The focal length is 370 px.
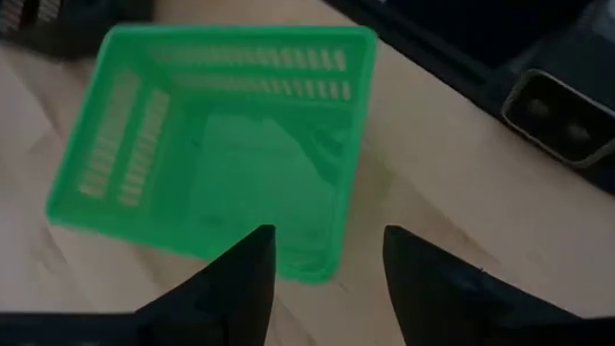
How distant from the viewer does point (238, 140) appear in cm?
22.9

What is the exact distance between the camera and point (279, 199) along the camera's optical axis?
0.21 meters

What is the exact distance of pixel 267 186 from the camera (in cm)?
21.7

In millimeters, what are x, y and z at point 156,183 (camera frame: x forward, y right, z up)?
(235, -96, -7)

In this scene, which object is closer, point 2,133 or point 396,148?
point 396,148

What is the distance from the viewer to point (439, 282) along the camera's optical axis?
0.07 metres

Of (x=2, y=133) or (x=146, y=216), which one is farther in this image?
(x=2, y=133)

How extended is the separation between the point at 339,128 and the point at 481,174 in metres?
0.08

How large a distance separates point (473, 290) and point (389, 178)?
13.6 cm

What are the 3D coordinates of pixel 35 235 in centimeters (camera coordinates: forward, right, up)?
(24.6, -18.4, -4.2)

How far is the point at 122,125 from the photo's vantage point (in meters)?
0.23

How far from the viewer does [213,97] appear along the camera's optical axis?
240 mm

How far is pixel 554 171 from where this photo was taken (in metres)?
0.18

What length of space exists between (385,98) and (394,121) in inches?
0.61

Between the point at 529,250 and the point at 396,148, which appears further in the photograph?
the point at 396,148

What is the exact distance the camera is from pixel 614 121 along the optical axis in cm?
15.0

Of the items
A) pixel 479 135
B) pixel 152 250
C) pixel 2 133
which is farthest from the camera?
pixel 2 133

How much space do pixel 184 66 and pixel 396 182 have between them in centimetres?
13.9

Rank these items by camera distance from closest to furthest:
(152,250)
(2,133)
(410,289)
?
1. (410,289)
2. (152,250)
3. (2,133)

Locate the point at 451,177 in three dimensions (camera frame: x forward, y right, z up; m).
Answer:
(0.194, 0.075, -0.002)

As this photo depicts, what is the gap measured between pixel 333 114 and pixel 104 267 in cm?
16.9

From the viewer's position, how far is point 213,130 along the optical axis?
0.23 meters

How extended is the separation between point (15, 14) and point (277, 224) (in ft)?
0.85
